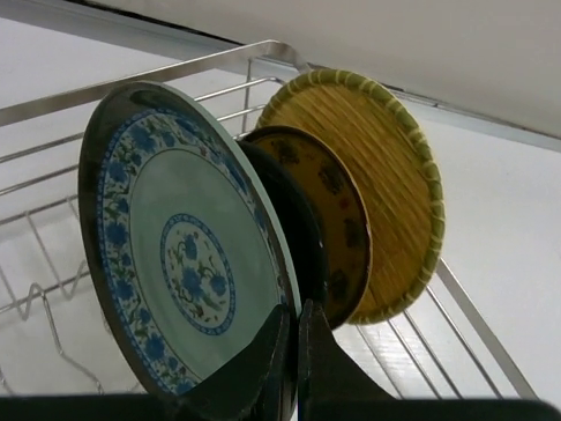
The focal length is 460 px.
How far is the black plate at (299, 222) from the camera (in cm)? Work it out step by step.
True span ≈ 9.2 cm
Edge pixels: (267, 154), (325, 304)
Apparent span = √((325 − 267)² + (304 − 154)²) = 161 px
Distance = focal length × true span ÷ apparent span = 460 × 9.2 ÷ 161 = 26.3 cm
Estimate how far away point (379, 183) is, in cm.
29.8
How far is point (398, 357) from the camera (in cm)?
39.9
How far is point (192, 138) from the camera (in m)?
0.168
